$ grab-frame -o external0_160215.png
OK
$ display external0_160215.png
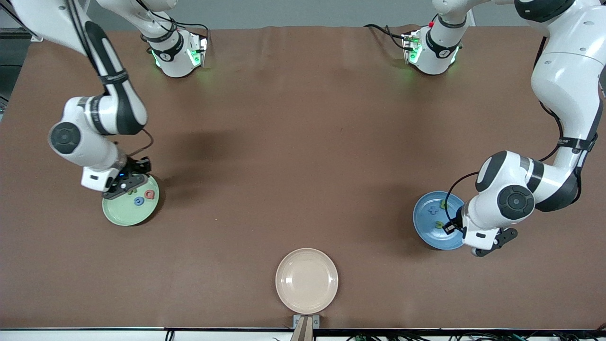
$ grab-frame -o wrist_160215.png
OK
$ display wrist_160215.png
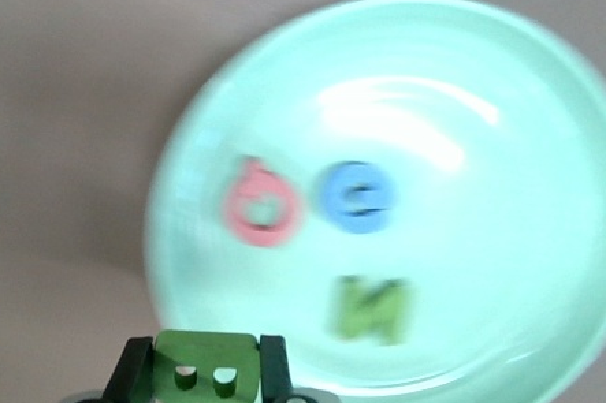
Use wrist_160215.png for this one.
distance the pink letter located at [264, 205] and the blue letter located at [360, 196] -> It comes to 4.1 cm.
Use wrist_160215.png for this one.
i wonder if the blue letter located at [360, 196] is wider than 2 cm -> Yep
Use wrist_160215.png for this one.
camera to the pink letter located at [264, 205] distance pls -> Depth: 22.7 cm.
